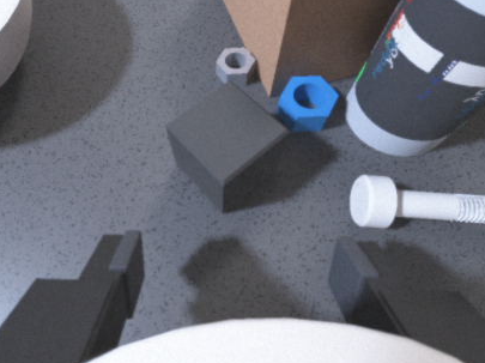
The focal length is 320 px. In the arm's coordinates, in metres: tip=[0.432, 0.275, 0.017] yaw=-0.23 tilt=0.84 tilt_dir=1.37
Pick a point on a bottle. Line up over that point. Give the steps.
Bottle: pixel (476, 16)
Spot straight below the gripper: (233, 269)
Gap right in the picture ≈ 0.069 m
Gap up in the picture ≈ 0.064 m
Picture right, in the arm's axes = (cos(yaw), sin(yaw)) = (cos(-0.23), sin(-0.23)) = (0.974, -0.228)
Picture up, in the arm's axes = (-sin(yaw), cos(yaw)) = (0.228, 0.974)
Move = gap right × picture right + gap up × picture up = 0.069 × (0.974, -0.228) + 0.064 × (0.228, 0.974) = (0.082, 0.047) m
Target = tip + move = (0.432, 0.275) + (0.082, 0.047) = (0.514, 0.322) m
Distance to move = √(0.082² + 0.047²) = 0.095 m
Lined up before the move (within 0.02 m)? 0.095 ≥ 0.02, so no
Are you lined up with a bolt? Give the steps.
Bolt: pixel (383, 201)
Spot straight below the gripper: (233, 269)
Gap right in the picture ≈ 0.060 m
Gap up in the picture ≈ 0.025 m
Picture right, in the arm's axes = (cos(yaw), sin(yaw)) = (cos(-0.23), sin(-0.23)) = (0.974, -0.228)
Picture up, in the arm's axes = (-sin(yaw), cos(yaw)) = (0.228, 0.974)
Move = gap right × picture right + gap up × picture up = 0.060 × (0.974, -0.228) + 0.025 × (0.228, 0.974) = (0.064, 0.011) m
Target = tip + move = (0.432, 0.275) + (0.064, 0.011) = (0.496, 0.286) m
Distance to move = √(0.064² + 0.011²) = 0.065 m
Lined up (within 0.02 m)? 0.065 ≥ 0.02, so no
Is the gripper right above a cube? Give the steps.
Cube: pixel (226, 144)
Spot straight below the gripper: (233, 269)
Gap right in the picture ≈ -0.005 m
Gap up in the picture ≈ 0.043 m
Picture right, in the arm's axes = (cos(yaw), sin(yaw)) = (cos(-0.23), sin(-0.23)) = (0.974, -0.228)
Picture up, in the arm's axes = (-sin(yaw), cos(yaw)) = (0.228, 0.974)
Move = gap right × picture right + gap up × picture up = -0.005 × (0.974, -0.228) + 0.043 × (0.228, 0.974) = (0.005, 0.043) m
Target = tip + move = (0.432, 0.275) + (0.005, 0.043) = (0.437, 0.318) m
Distance to move = √(0.005² + 0.043²) = 0.043 m
Lined up (within 0.02 m)? 0.043 ≥ 0.02, so no
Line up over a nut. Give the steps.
Nut: pixel (310, 94)
Spot straight below the gripper: (233, 269)
Gap right in the picture ≈ 0.042 m
Gap up in the picture ≈ 0.093 m
Picture right, in the arm's axes = (cos(yaw), sin(yaw)) = (cos(-0.23), sin(-0.23)) = (0.974, -0.228)
Picture up, in the arm's axes = (-sin(yaw), cos(yaw)) = (0.228, 0.974)
Move = gap right × picture right + gap up × picture up = 0.042 × (0.974, -0.228) + 0.093 × (0.228, 0.974) = (0.062, 0.081) m
Target = tip + move = (0.432, 0.275) + (0.062, 0.081) = (0.494, 0.356) m
Distance to move = √(0.062² + 0.081²) = 0.102 m
Lined up before the move (within 0.02 m)? 0.102 ≥ 0.02, so no
